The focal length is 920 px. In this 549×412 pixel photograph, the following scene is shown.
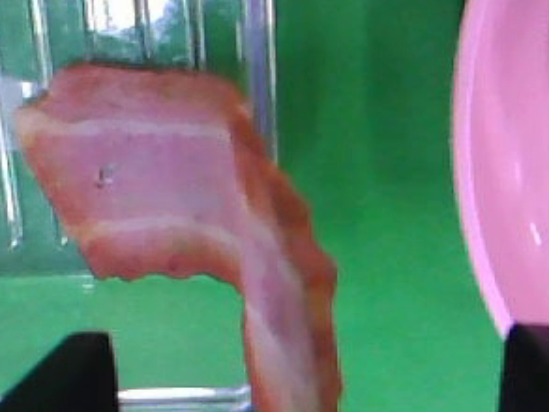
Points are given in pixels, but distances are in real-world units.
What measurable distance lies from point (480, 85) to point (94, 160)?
0.084 m

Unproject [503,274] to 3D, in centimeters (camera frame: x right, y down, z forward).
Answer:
(4.5, 1.3, 18.3)

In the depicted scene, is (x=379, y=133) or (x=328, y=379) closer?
(x=328, y=379)

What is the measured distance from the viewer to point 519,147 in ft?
0.616

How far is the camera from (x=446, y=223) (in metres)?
0.210

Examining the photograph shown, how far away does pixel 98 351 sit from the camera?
11.1 centimetres

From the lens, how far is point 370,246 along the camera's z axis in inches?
8.38

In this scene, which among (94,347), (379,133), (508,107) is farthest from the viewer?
(379,133)

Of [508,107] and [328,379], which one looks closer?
[328,379]

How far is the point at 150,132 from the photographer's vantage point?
19.7 cm

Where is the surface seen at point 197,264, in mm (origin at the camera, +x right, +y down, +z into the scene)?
(-17, 13, 208)

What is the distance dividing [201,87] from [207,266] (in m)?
0.041

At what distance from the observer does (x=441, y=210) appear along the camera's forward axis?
0.209 metres

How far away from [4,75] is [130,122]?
1.13 inches

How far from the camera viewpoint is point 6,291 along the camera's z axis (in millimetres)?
218

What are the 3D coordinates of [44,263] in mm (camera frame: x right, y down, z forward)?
(-53, 13, 215)

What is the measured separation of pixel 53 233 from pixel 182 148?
0.128 ft

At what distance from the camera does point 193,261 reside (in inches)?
8.19

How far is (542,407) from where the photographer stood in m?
0.103

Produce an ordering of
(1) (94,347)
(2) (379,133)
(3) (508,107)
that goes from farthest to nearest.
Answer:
(2) (379,133) → (3) (508,107) → (1) (94,347)

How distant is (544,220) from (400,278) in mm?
38
